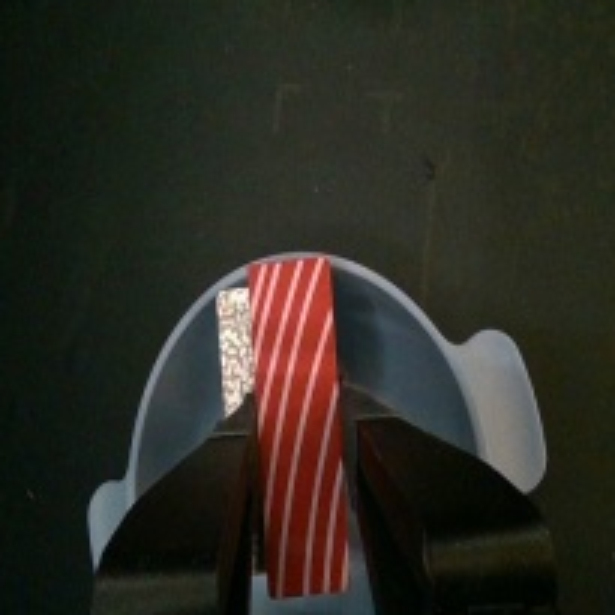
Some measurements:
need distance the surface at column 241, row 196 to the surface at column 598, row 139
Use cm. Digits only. 14.0
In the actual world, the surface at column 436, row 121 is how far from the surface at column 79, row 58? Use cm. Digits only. 16.6
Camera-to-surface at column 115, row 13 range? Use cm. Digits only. 22.2
